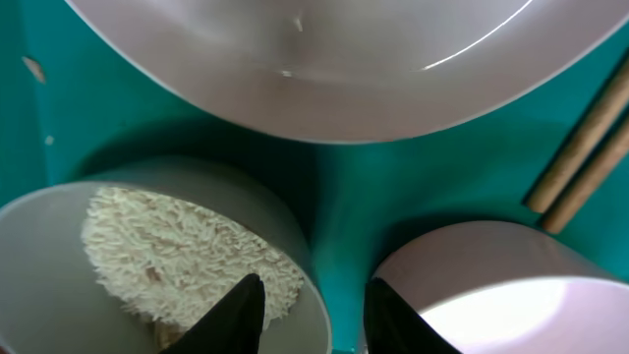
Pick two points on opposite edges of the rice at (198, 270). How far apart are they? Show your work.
Real size ~ 9.6 cm
Edge pixels: (83, 232), (294, 302)
Size in pixels = sqrt((294 - 83)**2 + (302 - 232)**2) = 222 px
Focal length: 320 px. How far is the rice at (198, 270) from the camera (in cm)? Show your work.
Distance = focal length * real size / size in pixels = 320 * 9.6 / 222 = 13.8 cm
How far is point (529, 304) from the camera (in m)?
0.15
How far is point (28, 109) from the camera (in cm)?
12.2
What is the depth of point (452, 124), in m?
0.10
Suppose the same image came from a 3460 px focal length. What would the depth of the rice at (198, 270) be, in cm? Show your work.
Distance = focal length * real size / size in pixels = 3460 * 9.6 / 222 = 149.6 cm
